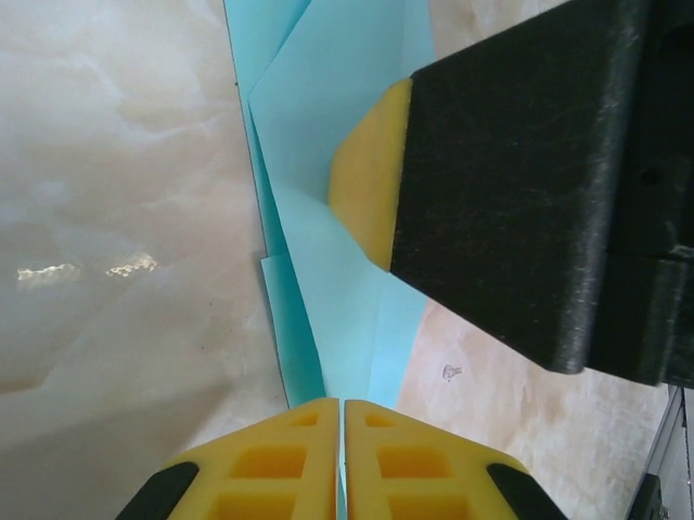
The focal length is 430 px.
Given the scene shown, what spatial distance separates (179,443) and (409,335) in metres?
0.085

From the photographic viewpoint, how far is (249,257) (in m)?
0.107

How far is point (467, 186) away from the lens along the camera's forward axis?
0.067 m

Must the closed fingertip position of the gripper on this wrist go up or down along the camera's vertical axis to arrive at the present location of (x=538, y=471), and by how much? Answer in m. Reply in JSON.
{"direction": "down", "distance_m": 0.078}

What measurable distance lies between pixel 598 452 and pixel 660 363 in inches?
12.01

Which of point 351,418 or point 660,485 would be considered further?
point 660,485

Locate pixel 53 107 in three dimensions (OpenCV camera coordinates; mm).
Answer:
(-53, -29, 78)

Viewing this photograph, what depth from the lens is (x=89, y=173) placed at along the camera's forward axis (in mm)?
82

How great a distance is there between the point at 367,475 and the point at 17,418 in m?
0.062

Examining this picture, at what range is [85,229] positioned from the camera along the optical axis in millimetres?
82

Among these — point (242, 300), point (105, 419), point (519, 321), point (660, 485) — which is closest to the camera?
point (519, 321)

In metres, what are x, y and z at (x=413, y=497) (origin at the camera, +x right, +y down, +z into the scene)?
(0.010, 0.032, 0.058)

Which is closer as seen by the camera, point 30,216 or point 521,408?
point 30,216

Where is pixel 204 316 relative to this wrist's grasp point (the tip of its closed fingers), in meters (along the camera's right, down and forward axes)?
(-0.032, -0.022, 0.005)

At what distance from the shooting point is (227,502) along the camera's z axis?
0.058m

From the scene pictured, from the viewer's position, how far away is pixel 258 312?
0.109 m

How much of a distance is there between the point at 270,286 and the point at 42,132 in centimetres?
5.8

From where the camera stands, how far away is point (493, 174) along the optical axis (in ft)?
0.209

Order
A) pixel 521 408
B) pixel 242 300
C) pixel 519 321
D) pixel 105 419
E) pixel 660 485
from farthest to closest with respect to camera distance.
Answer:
pixel 660 485
pixel 521 408
pixel 242 300
pixel 105 419
pixel 519 321

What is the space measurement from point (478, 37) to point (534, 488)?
0.194m

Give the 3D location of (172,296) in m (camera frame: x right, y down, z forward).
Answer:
(-0.037, 0.007, 0.093)

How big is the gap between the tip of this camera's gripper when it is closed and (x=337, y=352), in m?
0.034

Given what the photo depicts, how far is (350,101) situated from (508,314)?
9.4cm

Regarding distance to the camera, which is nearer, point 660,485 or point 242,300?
point 242,300

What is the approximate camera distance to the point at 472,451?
0.221 feet

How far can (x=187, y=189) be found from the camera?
96 millimetres

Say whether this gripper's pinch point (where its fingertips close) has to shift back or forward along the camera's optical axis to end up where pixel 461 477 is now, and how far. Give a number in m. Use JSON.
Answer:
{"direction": "back", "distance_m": 0.033}
